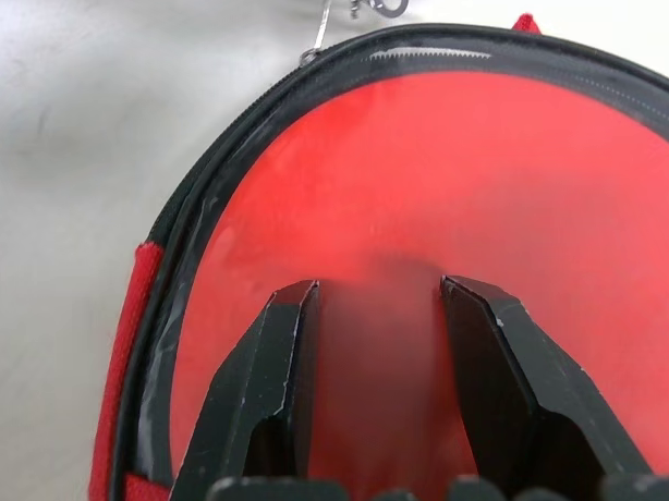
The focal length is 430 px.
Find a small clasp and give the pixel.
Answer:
[375, 3]

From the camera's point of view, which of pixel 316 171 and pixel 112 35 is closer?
pixel 316 171

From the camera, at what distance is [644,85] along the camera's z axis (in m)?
0.126

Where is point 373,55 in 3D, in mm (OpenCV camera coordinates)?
(11, -58, 126)

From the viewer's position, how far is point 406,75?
0.125m

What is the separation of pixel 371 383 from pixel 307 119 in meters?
0.070

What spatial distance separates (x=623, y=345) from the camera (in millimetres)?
100

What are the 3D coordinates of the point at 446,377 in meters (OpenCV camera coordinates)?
(0.024, 0.028, 0.094)

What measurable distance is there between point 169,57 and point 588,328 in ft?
0.500

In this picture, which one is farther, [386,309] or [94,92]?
[94,92]

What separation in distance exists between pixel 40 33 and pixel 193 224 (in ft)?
0.367

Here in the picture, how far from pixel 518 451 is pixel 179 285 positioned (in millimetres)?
73

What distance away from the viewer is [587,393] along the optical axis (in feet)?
0.202

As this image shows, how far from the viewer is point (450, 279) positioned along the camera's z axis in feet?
0.323

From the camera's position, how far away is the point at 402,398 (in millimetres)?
92

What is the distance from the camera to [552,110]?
0.410 ft

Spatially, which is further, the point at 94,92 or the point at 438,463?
the point at 94,92

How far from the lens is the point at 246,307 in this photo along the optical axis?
0.097 metres
